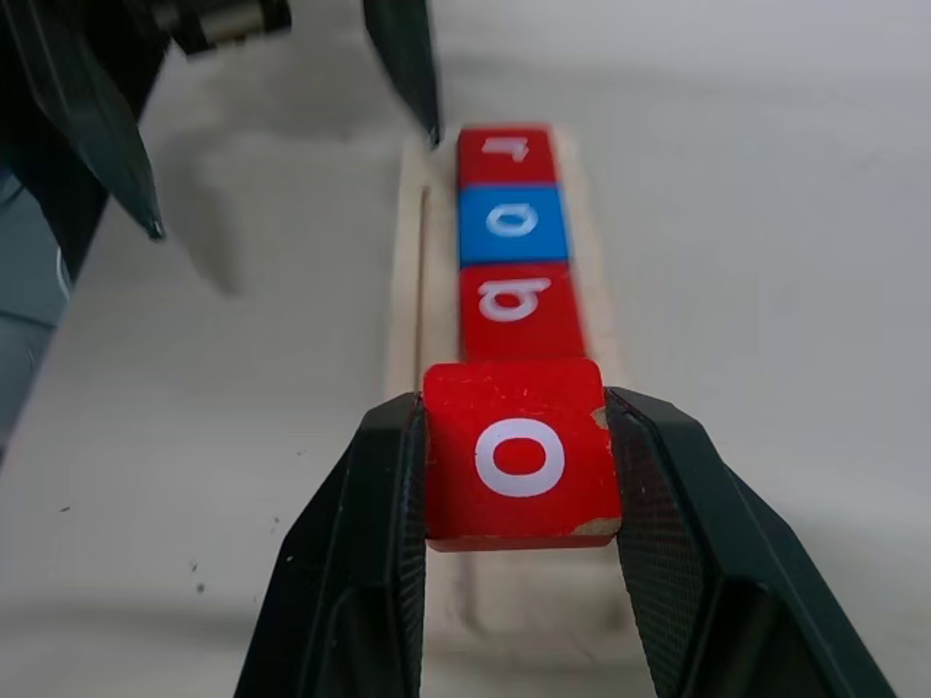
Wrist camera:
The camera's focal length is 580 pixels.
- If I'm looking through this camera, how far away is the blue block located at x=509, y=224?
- Around 6.6 in
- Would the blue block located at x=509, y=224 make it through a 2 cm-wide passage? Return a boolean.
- False
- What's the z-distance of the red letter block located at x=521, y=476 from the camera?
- Around 3.4 in
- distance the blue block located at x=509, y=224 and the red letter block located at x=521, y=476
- Around 3.9 in
